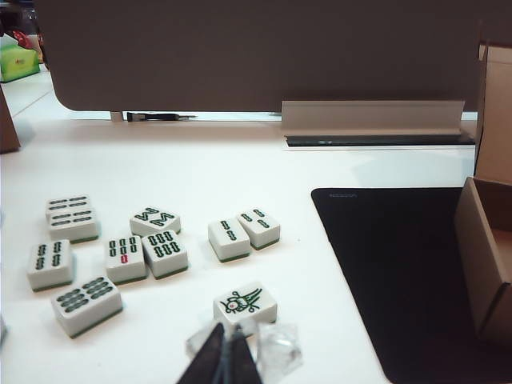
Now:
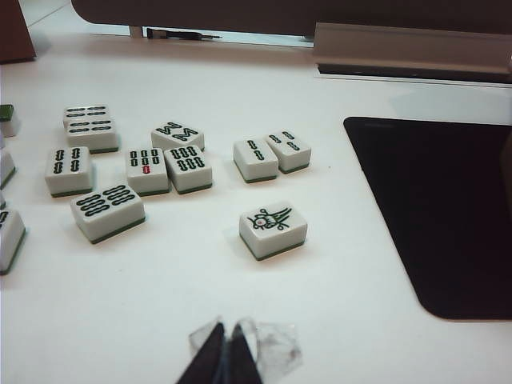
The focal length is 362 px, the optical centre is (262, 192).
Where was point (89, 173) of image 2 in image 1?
[69, 266]
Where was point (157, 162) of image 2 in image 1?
[134, 250]
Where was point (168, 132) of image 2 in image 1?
[146, 218]
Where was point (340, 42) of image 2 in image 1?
[305, 116]
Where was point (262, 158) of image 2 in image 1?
[235, 238]
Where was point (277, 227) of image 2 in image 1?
[248, 310]
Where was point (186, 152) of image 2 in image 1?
[162, 237]
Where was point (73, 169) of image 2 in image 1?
[54, 264]
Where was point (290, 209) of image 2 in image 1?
[260, 289]
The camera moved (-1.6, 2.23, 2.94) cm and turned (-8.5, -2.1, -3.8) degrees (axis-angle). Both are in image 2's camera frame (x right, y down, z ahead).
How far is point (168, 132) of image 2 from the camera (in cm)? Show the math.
Match in image 1: (146, 218)
Lens distortion: small
With the camera's turn undone = (146, 218) rotated by (8.5, 2.1, 3.8) degrees = (161, 157)
Parallax in y = 157 - 132 = 25 px
Pixels from centre = 157 - 192 = -35 px
Depth = (focal length · move down - pixels from centre · move ahead) / parallax = (362 · 2.23 - (-35) · 2.94) / 25 = (807.26 - (-102.9)) / 25 = 910.16 / 25 = 36.4 cm
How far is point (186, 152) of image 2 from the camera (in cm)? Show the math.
Match in image 1: (162, 237)
Lens distortion: small
With the camera's turn undone = (162, 237) rotated by (8.5, 2.1, 3.8) degrees = (176, 177)
Parallax in y = 177 - 152 = 25 px
Pixels from centre = 177 - 192 = -15 px
Depth = (focal length · move down - pixels from centre · move ahead) / parallax = (362 · 2.23 - (-15) · 2.94) / 25 = (807.26 - (-44.1)) / 25 = 851.36 / 25 = 34.1 cm
